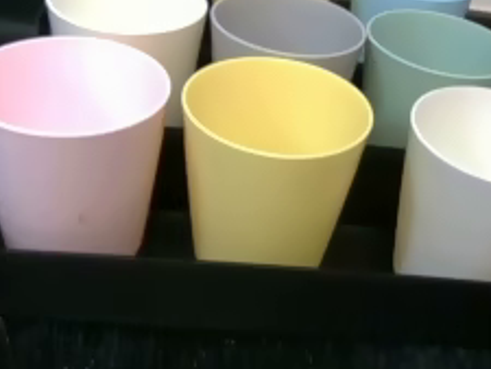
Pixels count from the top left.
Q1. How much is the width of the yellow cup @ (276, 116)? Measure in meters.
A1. 0.062 m

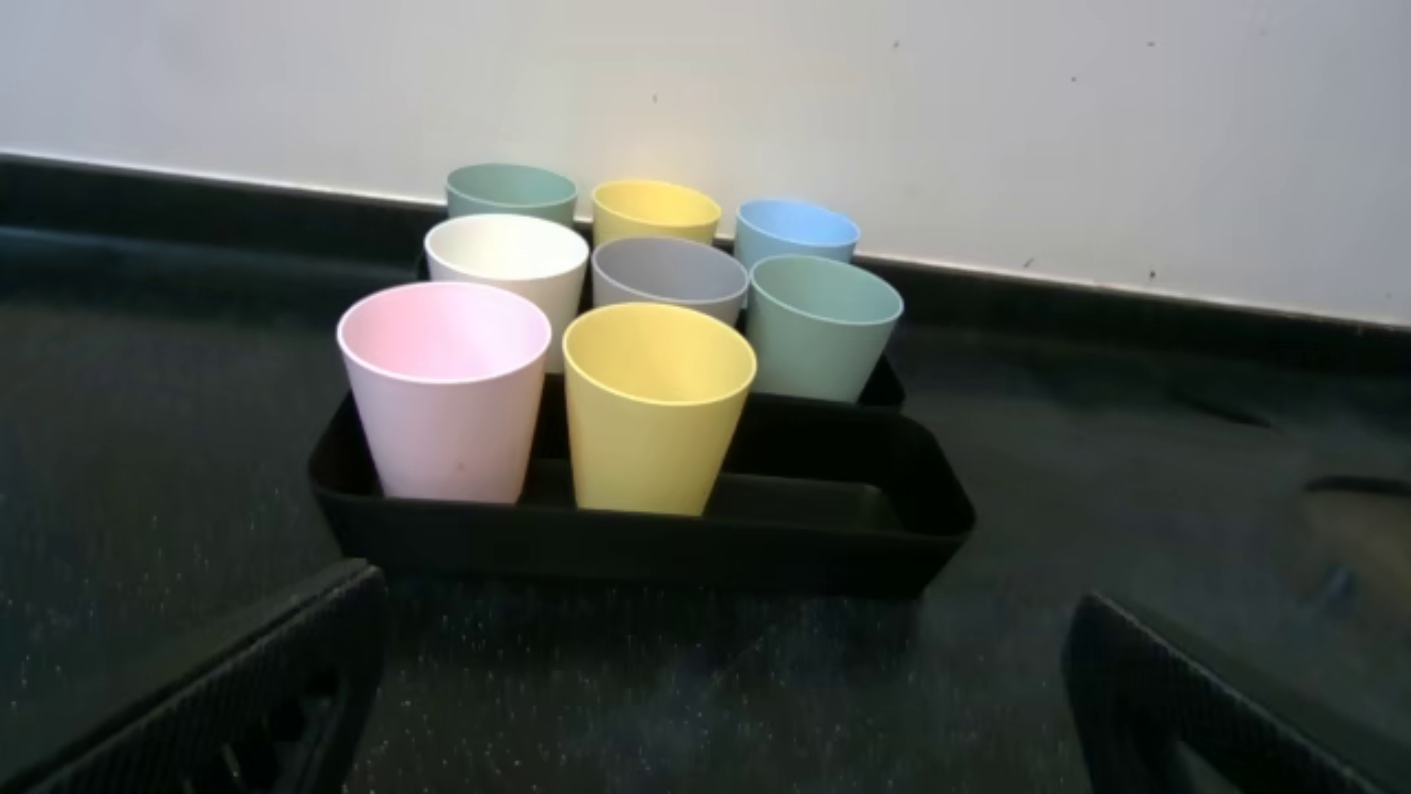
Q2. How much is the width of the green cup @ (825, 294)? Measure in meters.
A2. 0.066 m

